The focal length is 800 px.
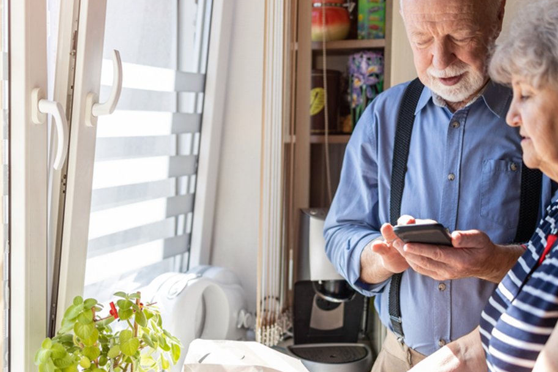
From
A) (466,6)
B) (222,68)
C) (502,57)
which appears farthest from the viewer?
(222,68)

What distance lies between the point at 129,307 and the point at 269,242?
723 mm

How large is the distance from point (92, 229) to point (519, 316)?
4.08 feet

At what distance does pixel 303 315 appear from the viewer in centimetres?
223

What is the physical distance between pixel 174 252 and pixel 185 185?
0.21 m

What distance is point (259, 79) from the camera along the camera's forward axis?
8.26 feet

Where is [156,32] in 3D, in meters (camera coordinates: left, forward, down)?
(0.34, 2.24, -0.42)

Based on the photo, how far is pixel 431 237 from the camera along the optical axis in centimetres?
136

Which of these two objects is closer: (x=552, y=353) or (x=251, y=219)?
(x=552, y=353)

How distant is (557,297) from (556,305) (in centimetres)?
1

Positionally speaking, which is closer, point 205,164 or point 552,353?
point 552,353

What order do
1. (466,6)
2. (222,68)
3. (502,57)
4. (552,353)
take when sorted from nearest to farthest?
(552,353) < (502,57) < (466,6) < (222,68)

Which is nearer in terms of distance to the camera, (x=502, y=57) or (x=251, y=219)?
(x=502, y=57)

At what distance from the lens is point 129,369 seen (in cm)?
170

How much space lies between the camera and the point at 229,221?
2.57 meters

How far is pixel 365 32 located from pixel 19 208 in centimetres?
115

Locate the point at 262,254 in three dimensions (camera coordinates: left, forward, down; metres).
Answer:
(0.05, 2.27, 0.19)

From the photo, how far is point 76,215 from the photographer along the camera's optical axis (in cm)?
178

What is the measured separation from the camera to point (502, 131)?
1.58 metres

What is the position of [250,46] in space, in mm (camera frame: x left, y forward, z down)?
(87, 2516, -434)

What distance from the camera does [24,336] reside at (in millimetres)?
1654

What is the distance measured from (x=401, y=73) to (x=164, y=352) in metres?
0.92

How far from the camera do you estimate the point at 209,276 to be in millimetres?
2350
